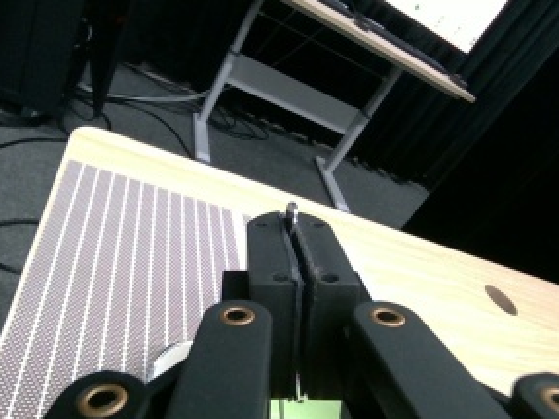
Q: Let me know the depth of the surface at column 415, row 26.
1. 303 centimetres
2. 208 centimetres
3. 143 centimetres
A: 2
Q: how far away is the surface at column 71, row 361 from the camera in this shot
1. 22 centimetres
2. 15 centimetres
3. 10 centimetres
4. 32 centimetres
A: 1
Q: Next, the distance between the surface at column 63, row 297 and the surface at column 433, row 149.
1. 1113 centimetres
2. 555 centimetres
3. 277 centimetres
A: 3
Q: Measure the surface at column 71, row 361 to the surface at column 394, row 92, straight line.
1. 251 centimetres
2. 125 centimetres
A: 1
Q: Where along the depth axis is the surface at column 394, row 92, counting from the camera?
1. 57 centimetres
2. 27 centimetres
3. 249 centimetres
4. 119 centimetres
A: 3
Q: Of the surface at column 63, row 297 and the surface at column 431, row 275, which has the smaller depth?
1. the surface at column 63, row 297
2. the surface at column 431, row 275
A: 1
